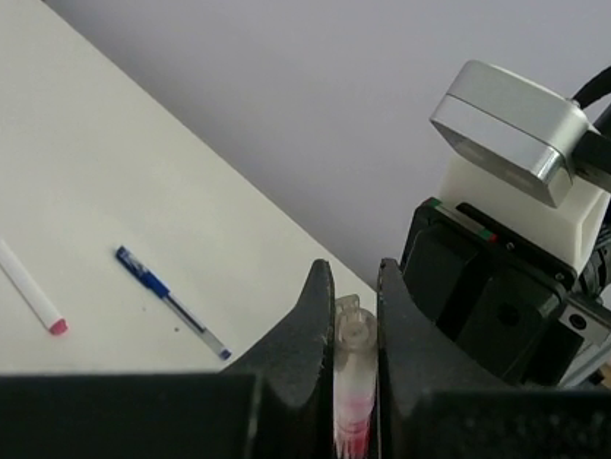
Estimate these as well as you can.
Which is at a greater distance from the camera, point (x=24, y=170) or point (x=490, y=31)? -> Point (x=490, y=31)
How far apart, point to point, are point (x=214, y=132) and point (x=278, y=187)? -> 13.3 centimetres
From this vantage point, how far off is point (x=170, y=72)? -> 90.4 centimetres
distance camera point (x=278, y=187) -> 91.2 centimetres
How far does the camera sit from point (x=240, y=34)? -> 85.1 centimetres
